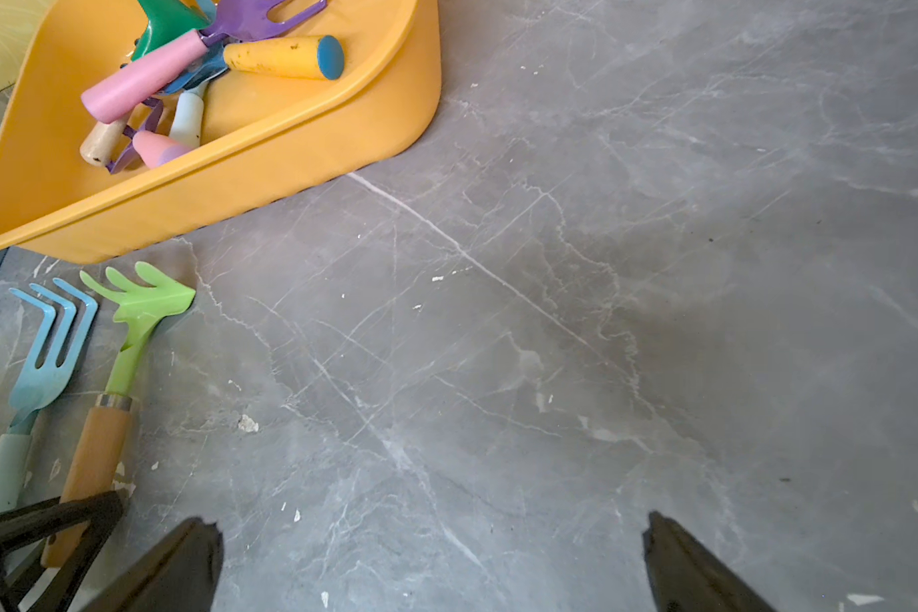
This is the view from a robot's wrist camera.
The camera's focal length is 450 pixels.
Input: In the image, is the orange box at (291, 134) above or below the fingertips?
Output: Above.
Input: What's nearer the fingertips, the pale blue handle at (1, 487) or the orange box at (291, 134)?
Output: The orange box.
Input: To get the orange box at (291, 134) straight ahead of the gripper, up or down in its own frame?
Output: Up.
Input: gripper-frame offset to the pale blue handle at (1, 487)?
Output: Left by 27.8 cm, then down by 16.0 cm, then forward by 14.8 cm.
